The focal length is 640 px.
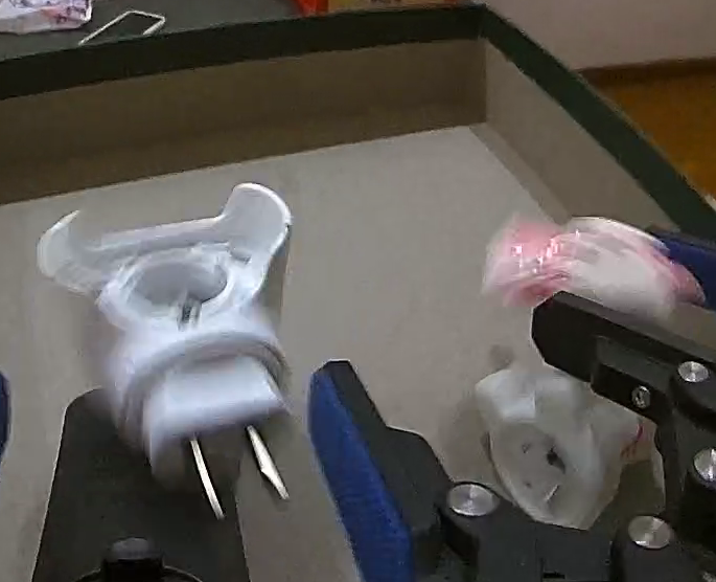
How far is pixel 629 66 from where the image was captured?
1915mm

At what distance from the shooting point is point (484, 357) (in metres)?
0.220

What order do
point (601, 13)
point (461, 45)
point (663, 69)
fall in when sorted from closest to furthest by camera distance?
point (461, 45) → point (601, 13) → point (663, 69)

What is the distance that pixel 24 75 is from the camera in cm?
21.2

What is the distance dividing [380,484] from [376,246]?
0.162 metres

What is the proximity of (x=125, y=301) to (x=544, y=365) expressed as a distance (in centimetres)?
10.9

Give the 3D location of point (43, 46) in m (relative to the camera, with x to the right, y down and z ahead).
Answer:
(-0.485, -0.388, 0.878)

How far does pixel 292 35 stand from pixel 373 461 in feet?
0.685

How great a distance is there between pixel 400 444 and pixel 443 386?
0.364ft

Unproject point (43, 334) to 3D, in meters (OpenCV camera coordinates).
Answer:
(-0.102, 0.016, 0.194)

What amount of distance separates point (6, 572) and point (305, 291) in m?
0.134

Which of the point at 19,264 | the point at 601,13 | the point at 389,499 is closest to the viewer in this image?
the point at 389,499

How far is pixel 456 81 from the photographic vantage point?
0.304m

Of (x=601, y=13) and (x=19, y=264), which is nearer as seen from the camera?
(x=19, y=264)

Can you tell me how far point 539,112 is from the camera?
27.8 cm

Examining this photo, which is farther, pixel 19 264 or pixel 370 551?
pixel 19 264

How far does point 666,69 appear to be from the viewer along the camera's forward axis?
202.5cm

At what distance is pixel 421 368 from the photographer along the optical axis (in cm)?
21.4

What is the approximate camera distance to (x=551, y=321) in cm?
15.0

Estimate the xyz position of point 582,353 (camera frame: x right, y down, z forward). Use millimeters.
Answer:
(54, 15, 145)

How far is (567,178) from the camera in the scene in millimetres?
271

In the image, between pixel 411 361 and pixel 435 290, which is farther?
pixel 435 290

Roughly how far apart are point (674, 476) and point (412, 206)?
0.181m
